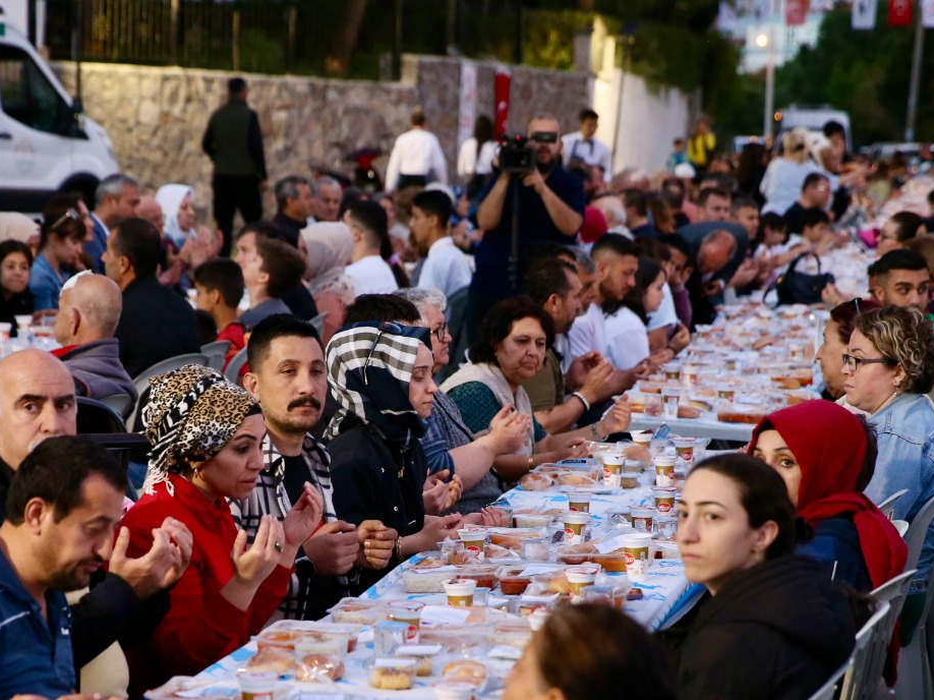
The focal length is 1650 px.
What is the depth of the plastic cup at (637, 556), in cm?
496.1
